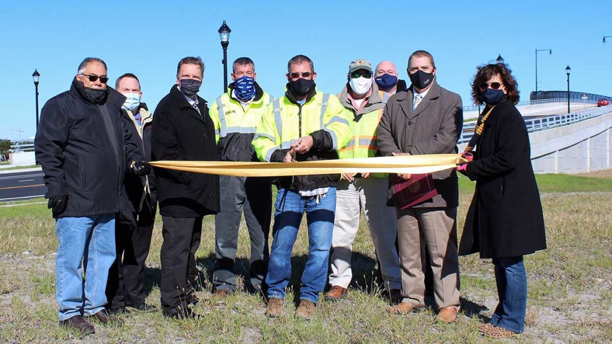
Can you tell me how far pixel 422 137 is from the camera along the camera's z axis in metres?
5.56

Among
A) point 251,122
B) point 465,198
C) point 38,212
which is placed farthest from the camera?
point 465,198

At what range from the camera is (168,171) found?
18.0 ft

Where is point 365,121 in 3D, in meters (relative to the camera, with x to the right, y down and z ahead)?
(0.62, -0.52, 6.37)

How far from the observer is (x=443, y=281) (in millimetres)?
5457

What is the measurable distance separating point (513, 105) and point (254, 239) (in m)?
3.05

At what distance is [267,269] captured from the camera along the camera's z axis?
268 inches

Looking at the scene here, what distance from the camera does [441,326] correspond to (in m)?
5.14

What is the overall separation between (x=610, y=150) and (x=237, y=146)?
5380 cm

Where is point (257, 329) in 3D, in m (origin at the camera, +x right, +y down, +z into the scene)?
(-0.41, 1.32, 5.14)

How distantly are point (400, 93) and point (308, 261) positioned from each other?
1796 mm

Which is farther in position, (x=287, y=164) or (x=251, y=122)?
(x=251, y=122)

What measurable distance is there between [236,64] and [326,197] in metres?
1.88

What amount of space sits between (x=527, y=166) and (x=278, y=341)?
94.6 inches

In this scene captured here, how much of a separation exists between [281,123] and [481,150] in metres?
1.78

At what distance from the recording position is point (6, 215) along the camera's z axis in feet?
45.4

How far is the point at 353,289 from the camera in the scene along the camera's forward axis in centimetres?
645

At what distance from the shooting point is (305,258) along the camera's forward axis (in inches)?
316

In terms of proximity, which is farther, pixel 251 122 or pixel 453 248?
pixel 251 122

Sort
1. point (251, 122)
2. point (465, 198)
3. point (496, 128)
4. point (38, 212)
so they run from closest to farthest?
point (496, 128)
point (251, 122)
point (38, 212)
point (465, 198)

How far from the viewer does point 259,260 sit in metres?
6.65

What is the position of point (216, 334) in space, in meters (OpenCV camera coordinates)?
(-0.73, 1.32, 4.98)

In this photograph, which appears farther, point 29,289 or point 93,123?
point 29,289
